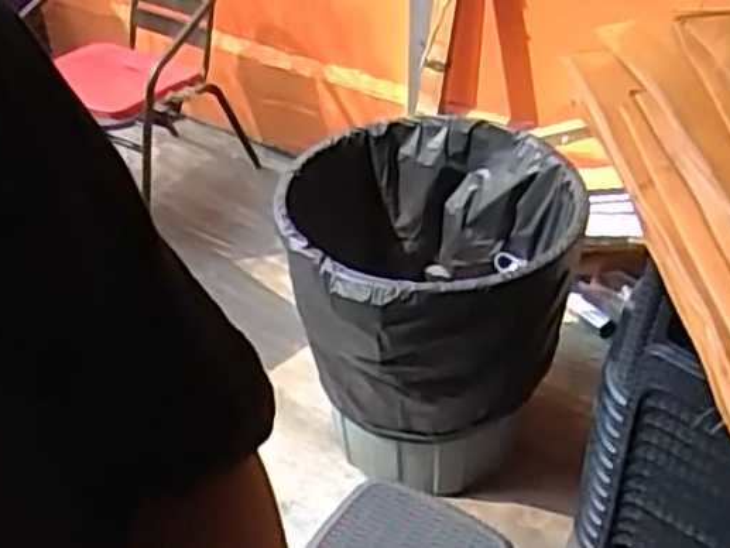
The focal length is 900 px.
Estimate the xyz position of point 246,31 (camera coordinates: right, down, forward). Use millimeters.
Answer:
(-293, -598, 2222)

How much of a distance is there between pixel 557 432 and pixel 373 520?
78.4 cm

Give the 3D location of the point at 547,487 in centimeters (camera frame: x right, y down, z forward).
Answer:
(37.3, 43.9, 187.0)

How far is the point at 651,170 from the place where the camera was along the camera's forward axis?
105.8cm

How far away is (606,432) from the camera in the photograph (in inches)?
56.40

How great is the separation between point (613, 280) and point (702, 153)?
113.8cm

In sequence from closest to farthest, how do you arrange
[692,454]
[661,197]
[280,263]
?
[661,197] < [692,454] < [280,263]

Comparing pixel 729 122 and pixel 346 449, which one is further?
pixel 346 449

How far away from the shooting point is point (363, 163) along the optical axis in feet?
5.701

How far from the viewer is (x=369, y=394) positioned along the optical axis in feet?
5.274

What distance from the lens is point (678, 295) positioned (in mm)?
976

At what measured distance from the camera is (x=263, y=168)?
8.223ft

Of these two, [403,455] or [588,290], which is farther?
[588,290]

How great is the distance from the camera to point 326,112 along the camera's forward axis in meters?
2.339

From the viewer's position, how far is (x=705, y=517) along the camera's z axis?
136.0 centimetres

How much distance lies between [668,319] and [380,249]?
2.255ft

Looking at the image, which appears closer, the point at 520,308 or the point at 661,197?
the point at 661,197

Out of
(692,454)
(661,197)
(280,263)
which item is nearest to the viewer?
(661,197)

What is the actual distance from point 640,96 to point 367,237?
75.9 centimetres

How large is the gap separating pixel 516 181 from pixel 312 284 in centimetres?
50.3

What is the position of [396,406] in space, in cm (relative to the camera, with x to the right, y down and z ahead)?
(5.4, 23.2, 159.2)

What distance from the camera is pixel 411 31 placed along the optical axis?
197.9 cm

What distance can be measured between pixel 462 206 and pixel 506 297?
15.87 inches
